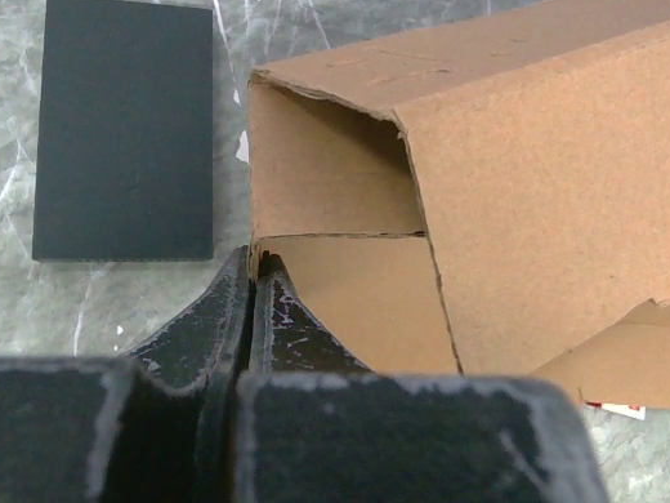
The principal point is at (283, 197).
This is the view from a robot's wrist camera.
Roughly where is the black rectangle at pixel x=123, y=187 relative to the camera, in metres? Use x right, y down, z forward for the axes and give x, y, z. (-0.092, -0.005, 0.321)
